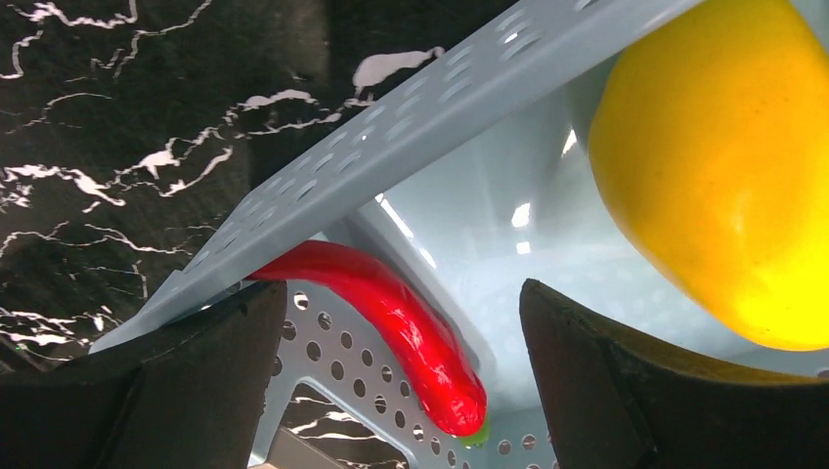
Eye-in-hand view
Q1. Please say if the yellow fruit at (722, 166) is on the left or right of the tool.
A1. Right

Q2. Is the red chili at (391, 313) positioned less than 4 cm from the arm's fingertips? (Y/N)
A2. Y

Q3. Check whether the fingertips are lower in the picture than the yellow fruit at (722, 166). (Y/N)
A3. Y

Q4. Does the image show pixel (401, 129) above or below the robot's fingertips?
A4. Above

